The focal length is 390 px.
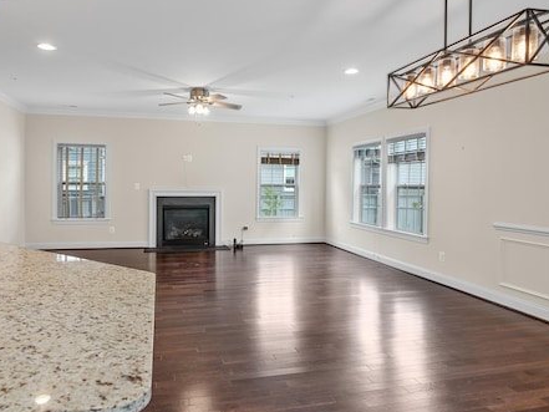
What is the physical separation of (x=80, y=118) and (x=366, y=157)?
5417 millimetres

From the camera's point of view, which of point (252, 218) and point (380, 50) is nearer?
point (380, 50)

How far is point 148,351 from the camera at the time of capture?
0.85m

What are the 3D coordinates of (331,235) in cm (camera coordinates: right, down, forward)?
(119, 62, 847)

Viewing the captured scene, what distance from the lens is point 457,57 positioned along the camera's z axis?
251cm

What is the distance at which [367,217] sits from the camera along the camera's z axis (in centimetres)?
731

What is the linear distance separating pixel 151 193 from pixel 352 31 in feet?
17.3

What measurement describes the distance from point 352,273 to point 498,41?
13.6 feet

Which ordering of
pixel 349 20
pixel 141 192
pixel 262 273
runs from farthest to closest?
pixel 141 192 → pixel 262 273 → pixel 349 20

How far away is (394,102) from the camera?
303 centimetres

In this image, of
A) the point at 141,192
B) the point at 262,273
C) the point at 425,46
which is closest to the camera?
the point at 425,46

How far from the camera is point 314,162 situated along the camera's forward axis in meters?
8.55

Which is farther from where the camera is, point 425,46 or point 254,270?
point 254,270

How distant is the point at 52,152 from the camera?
7044 millimetres

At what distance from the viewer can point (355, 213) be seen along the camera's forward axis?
7.60 meters

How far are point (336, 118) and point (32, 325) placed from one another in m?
7.63

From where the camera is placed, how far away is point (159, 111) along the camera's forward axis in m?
7.18

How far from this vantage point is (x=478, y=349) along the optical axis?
3357mm

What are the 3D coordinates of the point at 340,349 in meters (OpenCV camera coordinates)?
(0.52, 1.14, 3.24)

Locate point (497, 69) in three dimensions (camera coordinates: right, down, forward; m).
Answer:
(1.28, -0.79, 2.33)

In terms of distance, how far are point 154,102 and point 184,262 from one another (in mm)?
2723

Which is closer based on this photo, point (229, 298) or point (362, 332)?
point (362, 332)

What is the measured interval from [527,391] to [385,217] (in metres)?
4.07
